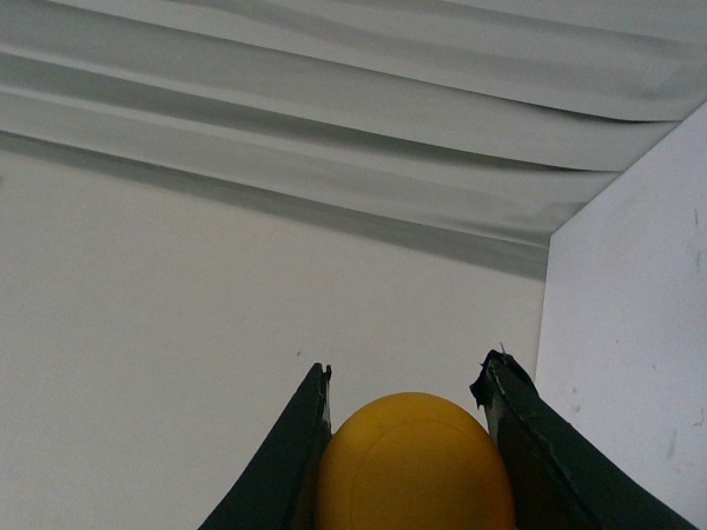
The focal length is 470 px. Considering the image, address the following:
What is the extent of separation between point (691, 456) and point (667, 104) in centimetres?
36.6

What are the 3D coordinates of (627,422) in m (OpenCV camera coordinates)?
(0.317, 0.182, 0.541)

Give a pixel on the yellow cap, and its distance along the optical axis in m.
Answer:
[411, 472], 0.080 m

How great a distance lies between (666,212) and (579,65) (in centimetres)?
21.0

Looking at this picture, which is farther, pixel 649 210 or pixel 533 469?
pixel 649 210

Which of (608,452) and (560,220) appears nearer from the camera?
(608,452)

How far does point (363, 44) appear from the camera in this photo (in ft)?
1.55

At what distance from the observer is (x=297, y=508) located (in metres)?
0.07

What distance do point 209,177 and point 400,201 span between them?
366mm

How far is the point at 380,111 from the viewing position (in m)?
0.57

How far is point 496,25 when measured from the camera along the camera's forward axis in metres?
0.43

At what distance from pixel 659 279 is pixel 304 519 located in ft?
1.93

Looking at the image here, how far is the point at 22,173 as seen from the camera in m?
0.88

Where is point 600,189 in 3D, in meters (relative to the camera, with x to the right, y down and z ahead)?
(0.363, -0.112, 0.691)

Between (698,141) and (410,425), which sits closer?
(410,425)

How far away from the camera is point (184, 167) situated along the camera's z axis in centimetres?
80.7

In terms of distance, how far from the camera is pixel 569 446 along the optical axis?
71mm

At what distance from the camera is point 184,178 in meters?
0.88
